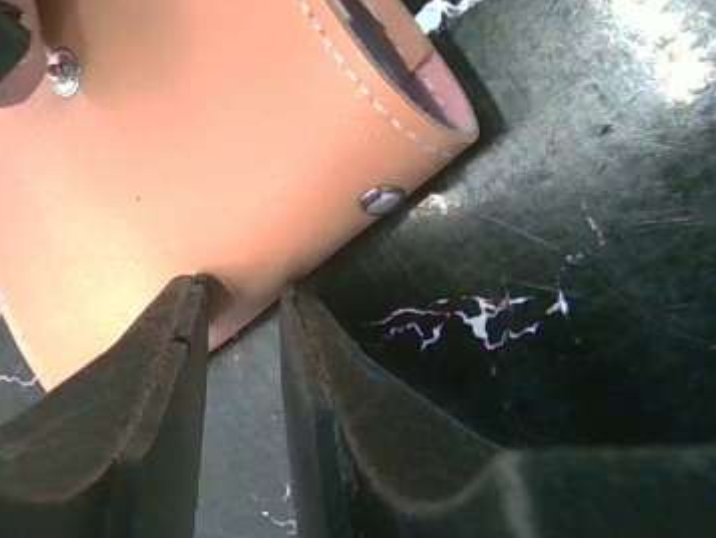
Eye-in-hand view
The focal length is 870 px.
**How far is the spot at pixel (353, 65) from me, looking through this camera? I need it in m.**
Roughly 0.113 m.

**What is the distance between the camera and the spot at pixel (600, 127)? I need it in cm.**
11.8 cm, roughly.

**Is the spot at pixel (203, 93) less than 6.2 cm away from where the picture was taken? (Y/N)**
N

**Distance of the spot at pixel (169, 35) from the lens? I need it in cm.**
About 12.9 cm from the camera.

